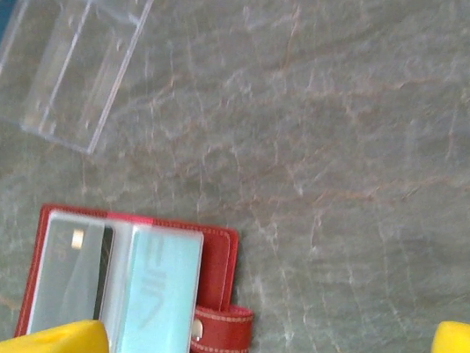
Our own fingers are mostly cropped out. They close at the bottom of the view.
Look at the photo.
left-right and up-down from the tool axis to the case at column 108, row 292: 98mm left, 64mm down.
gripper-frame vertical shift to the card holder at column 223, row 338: 59mm down.
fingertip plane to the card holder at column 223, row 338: 56mm.
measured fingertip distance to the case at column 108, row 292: 151mm.
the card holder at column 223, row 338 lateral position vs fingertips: 23mm left.
